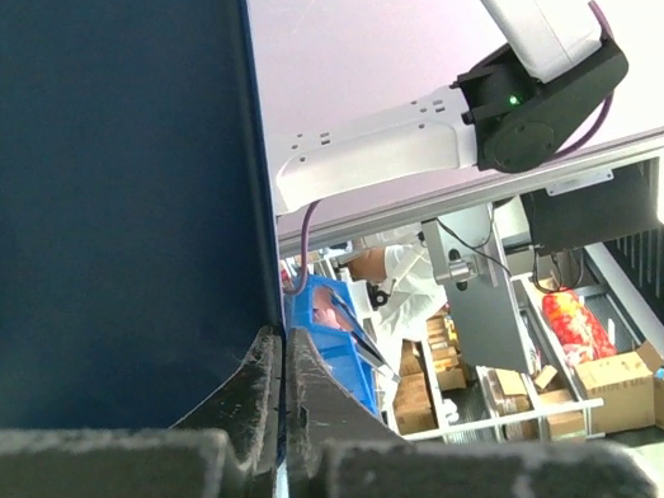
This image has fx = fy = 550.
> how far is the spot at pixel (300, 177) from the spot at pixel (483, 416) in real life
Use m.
3.157 meters
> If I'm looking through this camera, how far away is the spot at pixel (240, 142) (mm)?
139 millimeters
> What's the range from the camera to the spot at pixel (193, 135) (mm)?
140 millimeters
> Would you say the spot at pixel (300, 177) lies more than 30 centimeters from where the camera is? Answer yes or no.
yes
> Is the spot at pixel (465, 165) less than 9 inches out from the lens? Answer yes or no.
no
